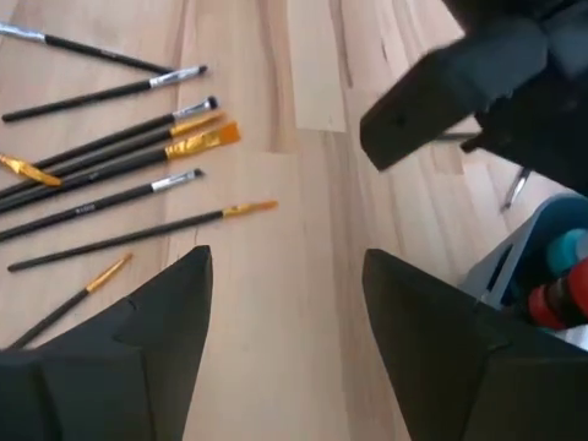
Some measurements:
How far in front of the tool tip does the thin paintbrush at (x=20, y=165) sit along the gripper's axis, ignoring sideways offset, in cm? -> About 15.1 cm.
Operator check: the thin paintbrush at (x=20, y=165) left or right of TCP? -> Left.
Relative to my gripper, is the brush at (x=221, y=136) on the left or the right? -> Left.
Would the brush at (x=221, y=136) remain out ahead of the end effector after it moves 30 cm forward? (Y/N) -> N.
